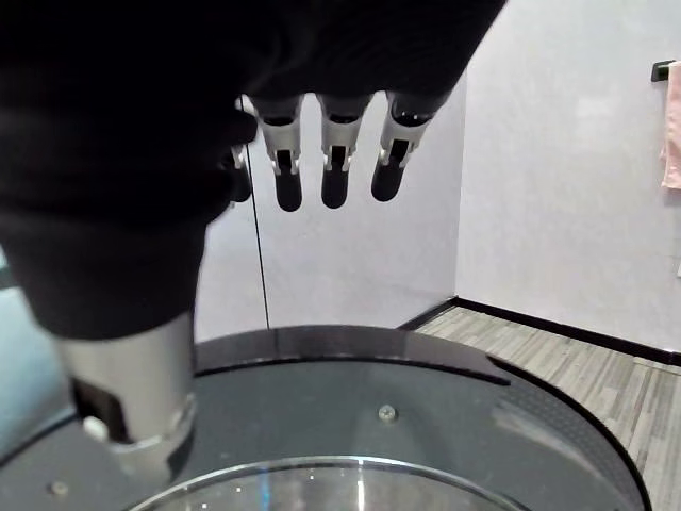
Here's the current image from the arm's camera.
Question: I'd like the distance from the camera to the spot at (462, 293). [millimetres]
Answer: Depth: 1322 mm.

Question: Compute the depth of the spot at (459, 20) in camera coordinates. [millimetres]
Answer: About 64 mm.

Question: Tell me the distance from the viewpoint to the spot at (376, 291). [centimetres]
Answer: Looks like 104.0 cm.

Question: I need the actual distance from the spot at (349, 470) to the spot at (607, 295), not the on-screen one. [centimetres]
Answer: Estimated: 123.2 cm.

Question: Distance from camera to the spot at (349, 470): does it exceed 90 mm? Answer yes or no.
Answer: yes

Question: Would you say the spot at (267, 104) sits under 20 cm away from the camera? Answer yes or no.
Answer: yes

